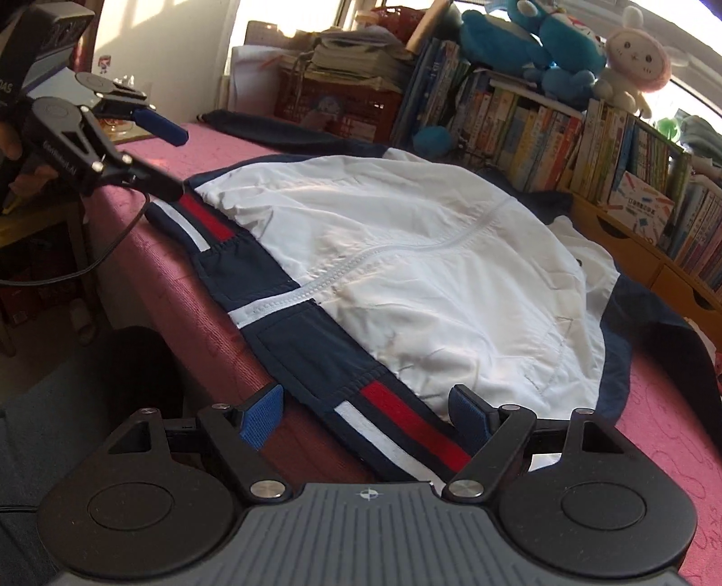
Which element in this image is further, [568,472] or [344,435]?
[344,435]

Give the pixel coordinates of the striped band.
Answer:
[406,428]

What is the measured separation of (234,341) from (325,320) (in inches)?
2.12

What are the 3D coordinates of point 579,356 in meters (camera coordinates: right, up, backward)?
(0.165, -0.036, -0.227)

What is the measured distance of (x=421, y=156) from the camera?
623 mm

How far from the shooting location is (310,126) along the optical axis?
711 millimetres

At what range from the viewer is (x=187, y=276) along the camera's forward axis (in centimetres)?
20.8

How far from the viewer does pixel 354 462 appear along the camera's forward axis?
142mm

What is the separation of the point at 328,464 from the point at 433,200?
0.327 metres

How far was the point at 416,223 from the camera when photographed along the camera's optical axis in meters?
0.330

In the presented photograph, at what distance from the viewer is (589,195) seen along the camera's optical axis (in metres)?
0.543

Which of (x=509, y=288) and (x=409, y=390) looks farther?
(x=509, y=288)

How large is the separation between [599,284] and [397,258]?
0.257m

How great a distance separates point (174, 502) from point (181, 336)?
0.587 ft

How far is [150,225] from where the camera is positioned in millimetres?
244

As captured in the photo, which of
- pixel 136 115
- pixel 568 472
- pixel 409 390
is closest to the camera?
pixel 568 472

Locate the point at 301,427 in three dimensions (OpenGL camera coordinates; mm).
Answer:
(-31, -55, -151)

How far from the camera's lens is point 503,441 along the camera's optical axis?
2.92 inches
